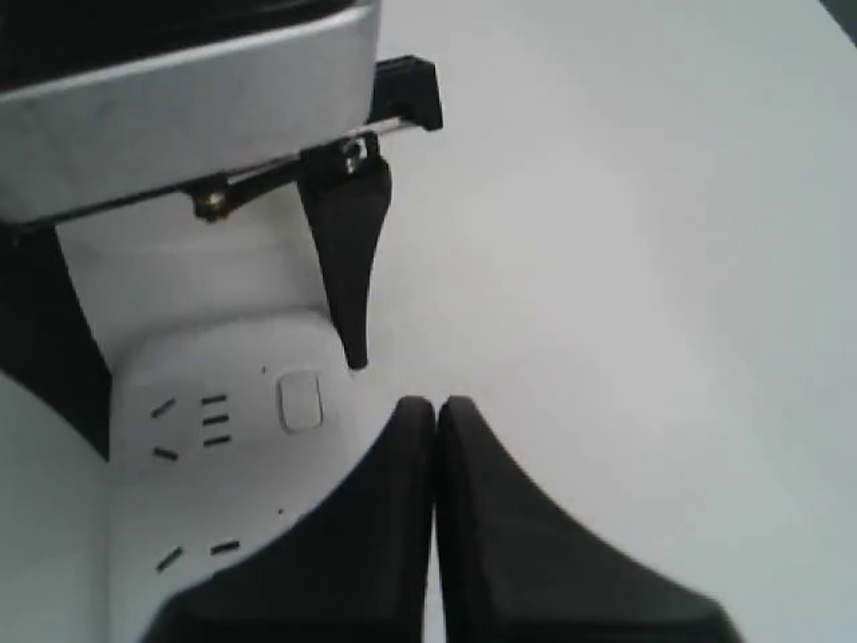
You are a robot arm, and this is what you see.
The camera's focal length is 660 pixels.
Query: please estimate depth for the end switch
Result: 8.1 inches.
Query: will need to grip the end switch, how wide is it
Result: My estimate is 0.5 inches.
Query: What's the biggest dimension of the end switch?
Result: 0.7 inches.
